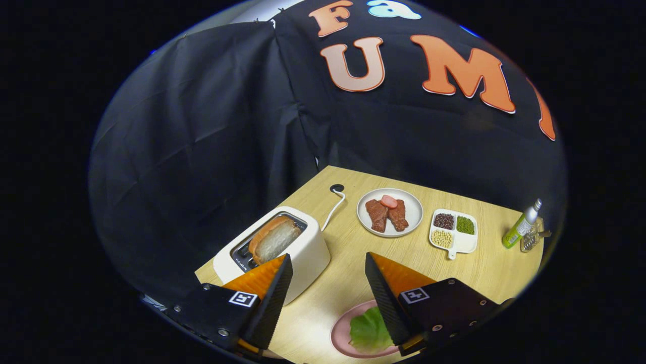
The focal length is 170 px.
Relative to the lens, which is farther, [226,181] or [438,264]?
[226,181]

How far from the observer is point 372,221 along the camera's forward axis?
1.489 feet

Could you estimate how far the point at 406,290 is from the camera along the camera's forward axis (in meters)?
0.073

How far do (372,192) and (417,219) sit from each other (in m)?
0.182

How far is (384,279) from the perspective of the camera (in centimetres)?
9.2

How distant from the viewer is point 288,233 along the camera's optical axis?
25.1 centimetres

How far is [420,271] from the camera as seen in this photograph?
0.302 meters

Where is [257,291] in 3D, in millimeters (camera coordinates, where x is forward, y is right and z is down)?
(75, -43, 72)

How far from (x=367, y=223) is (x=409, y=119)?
489 mm

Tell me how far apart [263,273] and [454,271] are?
42.7 cm

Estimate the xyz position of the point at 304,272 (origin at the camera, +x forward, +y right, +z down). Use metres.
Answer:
(0.274, -0.045, 0.182)

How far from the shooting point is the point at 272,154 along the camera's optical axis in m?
0.905

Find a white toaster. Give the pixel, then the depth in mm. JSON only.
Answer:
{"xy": [303, 253], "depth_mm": 248}

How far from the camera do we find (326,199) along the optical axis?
59.5cm

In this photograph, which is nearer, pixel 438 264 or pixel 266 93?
pixel 438 264

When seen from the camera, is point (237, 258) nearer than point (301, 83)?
Yes

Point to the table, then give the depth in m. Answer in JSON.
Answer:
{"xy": [353, 283], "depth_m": 0.316}

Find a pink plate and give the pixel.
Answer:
(340, 331)

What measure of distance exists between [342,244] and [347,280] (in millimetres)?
118

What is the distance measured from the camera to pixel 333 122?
862mm

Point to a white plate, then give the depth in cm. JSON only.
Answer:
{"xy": [414, 210], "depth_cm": 46.4}

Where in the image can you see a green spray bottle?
(522,225)
